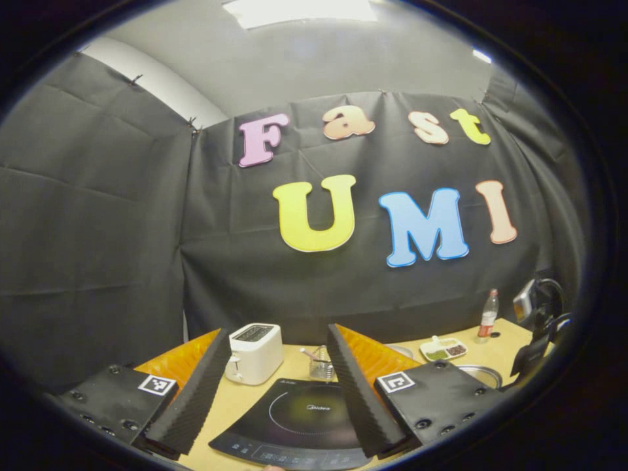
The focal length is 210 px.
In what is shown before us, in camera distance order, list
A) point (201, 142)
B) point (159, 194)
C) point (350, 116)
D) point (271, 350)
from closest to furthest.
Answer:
point (271, 350) < point (159, 194) < point (350, 116) < point (201, 142)

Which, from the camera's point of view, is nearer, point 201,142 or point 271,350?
point 271,350

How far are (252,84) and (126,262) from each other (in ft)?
8.36

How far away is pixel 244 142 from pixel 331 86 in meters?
1.88

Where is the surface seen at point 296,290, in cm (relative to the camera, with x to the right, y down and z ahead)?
(-6.6, 25.8, 83.0)

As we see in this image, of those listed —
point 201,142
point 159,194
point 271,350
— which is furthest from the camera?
point 201,142

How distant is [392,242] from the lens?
0.79 metres

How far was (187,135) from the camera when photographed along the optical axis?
1.05 meters

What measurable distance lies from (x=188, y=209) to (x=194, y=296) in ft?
1.73

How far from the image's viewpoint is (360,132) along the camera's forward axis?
34.93 inches

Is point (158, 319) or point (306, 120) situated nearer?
point (158, 319)

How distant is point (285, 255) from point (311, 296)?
21.9cm

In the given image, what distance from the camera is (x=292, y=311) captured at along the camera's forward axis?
82.2 cm

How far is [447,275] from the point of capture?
72.5 centimetres

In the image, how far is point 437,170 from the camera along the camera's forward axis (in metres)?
0.80

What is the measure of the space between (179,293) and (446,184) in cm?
136.5

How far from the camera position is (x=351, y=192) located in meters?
0.85

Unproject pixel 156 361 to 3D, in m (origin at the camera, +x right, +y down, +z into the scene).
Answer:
(-0.082, 0.081, 0.070)

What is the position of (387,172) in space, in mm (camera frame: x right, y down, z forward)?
(329, -306, 836)

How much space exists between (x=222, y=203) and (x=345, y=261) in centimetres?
66.0

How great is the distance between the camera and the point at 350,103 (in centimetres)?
94.3

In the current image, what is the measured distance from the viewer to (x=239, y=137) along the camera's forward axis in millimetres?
1034

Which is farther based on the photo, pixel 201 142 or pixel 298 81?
pixel 298 81
